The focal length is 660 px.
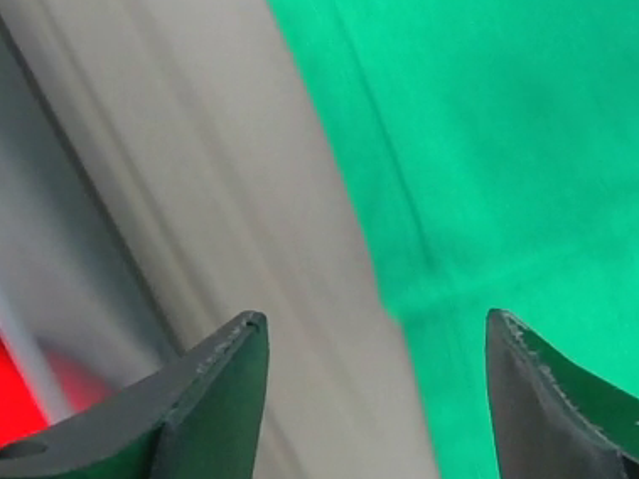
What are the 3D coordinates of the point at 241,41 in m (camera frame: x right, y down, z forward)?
(-0.028, -0.073, 0.246)

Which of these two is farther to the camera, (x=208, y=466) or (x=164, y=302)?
(x=164, y=302)

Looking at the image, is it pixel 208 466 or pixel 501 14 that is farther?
pixel 501 14

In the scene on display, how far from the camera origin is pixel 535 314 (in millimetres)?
216

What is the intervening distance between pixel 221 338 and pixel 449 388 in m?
0.131

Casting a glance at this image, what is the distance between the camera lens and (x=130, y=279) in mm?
276

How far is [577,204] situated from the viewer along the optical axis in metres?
0.203

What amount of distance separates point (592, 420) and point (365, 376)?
0.170m

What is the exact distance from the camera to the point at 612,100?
193 mm

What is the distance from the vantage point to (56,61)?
0.938 feet

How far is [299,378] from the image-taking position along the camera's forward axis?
262 millimetres

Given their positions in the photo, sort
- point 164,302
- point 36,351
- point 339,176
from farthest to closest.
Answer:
1. point 164,302
2. point 339,176
3. point 36,351

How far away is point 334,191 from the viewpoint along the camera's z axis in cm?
24.0

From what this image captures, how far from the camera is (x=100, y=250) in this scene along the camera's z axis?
26.7 centimetres

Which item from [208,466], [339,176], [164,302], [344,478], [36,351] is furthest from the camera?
[164,302]

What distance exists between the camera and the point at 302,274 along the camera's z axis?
0.252 metres

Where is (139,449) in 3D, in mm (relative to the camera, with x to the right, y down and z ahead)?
(-20, 24, 75)

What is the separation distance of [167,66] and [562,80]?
0.149 meters

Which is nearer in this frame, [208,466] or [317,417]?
[208,466]

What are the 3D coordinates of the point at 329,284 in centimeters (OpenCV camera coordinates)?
(0.4, 1.7, 24.8)

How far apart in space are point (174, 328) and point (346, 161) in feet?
0.355

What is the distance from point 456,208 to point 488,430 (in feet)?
0.265

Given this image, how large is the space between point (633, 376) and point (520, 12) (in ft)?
0.399
